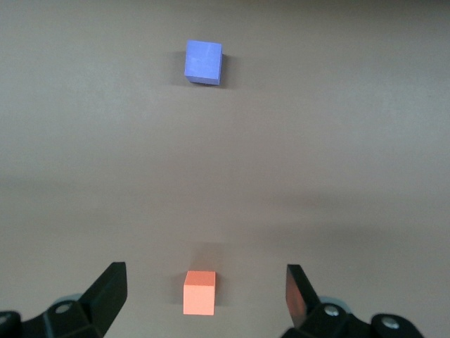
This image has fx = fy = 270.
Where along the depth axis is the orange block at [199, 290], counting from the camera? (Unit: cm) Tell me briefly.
About 53.3 cm.
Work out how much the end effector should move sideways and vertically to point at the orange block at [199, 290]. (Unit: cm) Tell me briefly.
Correction is 4.0 cm left and 21.8 cm down.
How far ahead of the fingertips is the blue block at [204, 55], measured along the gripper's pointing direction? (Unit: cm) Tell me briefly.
32.9 cm.
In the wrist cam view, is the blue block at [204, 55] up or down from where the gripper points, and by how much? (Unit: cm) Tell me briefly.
21.9 cm up.
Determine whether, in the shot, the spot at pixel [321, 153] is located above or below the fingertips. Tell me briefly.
The spot at pixel [321, 153] appears above the fingertips in the shot.
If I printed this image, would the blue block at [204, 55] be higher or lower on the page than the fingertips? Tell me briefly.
In the image, the blue block at [204, 55] appears higher than the fingertips.
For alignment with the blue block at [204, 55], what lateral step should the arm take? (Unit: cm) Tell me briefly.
Close to 2.5 cm left.
